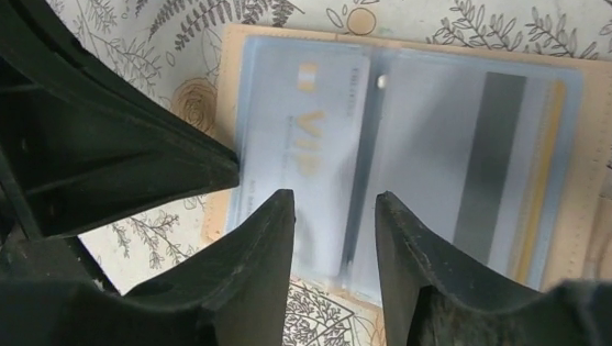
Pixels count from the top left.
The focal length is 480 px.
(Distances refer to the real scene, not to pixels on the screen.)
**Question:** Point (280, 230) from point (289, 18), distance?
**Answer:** 11.9 centimetres.

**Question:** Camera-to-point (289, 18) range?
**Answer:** 20.5 centimetres.

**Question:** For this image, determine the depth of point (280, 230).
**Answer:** 12.0 centimetres.

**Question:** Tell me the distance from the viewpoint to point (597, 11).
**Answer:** 14.1 centimetres.

